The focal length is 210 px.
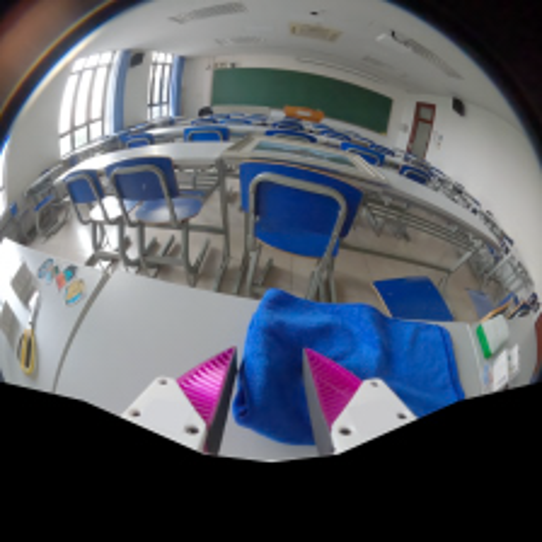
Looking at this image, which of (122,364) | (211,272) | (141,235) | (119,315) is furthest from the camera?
(211,272)

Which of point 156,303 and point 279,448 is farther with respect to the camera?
point 156,303

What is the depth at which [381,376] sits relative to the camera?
17.7 cm

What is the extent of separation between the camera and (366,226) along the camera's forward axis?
6.870 ft

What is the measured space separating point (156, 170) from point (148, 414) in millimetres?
828

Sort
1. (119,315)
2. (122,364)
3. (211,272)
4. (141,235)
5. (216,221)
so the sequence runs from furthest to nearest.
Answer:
(216,221) → (211,272) → (141,235) → (119,315) → (122,364)

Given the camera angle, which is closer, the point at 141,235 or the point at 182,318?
the point at 182,318

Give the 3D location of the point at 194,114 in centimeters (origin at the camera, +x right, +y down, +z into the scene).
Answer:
(-244.6, -496.7, 504.8)

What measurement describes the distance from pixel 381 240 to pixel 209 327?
2.11 metres

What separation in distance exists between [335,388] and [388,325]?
0.17 m

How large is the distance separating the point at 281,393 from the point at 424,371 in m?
0.18

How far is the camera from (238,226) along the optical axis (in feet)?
5.81

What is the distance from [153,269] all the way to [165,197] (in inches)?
27.23

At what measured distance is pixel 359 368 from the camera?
183mm

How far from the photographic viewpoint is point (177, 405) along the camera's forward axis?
73 mm

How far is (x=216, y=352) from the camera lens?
0.20 m

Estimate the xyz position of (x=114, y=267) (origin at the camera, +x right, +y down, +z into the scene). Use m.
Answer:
(-1.176, -0.022, 1.271)

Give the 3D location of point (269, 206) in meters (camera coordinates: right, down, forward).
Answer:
(-0.005, -0.209, 0.680)

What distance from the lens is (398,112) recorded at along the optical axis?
4.14 m

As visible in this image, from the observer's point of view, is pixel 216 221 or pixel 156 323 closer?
pixel 156 323

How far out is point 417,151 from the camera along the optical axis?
13.802ft

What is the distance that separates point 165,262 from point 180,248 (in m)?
0.34

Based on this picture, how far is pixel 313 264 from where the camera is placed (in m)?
1.52
